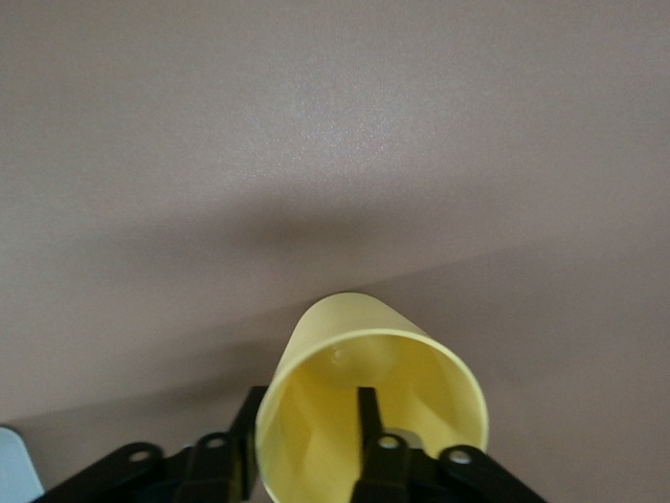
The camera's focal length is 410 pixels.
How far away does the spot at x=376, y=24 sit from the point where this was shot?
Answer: approx. 7.3 in
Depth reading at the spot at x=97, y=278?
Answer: approx. 8.0 in
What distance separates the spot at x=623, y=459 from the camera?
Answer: approx. 9.6 in
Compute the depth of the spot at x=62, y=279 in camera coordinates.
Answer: approx. 8.0 in
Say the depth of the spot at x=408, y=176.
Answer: approx. 7.9 in
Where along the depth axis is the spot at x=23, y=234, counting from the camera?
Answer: approx. 7.8 in
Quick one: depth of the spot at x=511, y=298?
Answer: approx. 8.6 in
